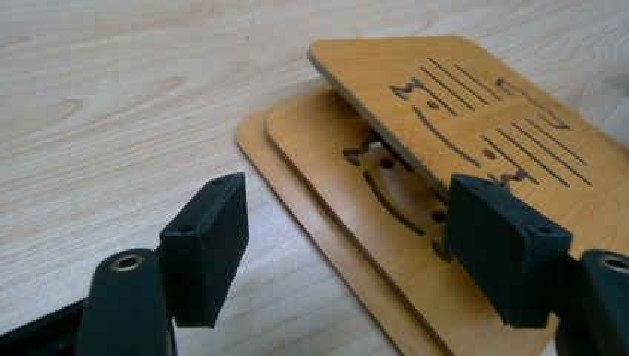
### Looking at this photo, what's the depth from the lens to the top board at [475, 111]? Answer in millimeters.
It's 160 millimeters away.

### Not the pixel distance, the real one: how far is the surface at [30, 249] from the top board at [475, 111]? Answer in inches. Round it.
That's roughly 8 inches.

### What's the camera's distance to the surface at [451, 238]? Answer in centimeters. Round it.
The surface at [451, 238] sits about 9 centimeters away.

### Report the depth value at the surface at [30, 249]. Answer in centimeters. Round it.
Roughly 12 centimeters.

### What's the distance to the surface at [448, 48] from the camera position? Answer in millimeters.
I'd say 194 millimeters.

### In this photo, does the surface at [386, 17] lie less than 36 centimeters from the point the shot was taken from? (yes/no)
yes

